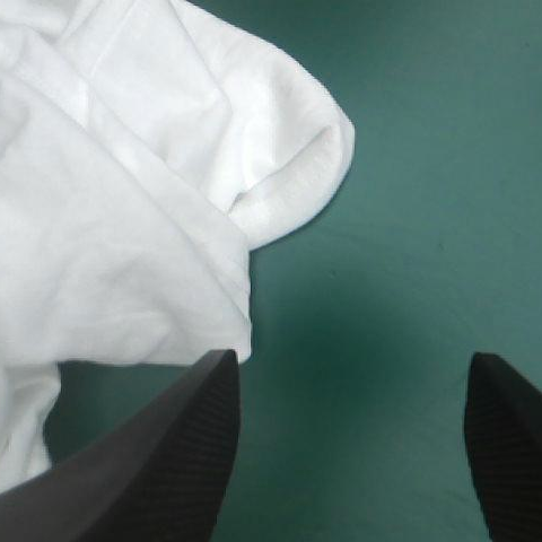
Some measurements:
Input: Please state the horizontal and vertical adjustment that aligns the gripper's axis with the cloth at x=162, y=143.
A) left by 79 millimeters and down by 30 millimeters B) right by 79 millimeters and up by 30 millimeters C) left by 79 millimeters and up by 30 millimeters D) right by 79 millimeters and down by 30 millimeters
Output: C
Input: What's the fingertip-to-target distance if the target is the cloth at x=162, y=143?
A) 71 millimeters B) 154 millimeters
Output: B
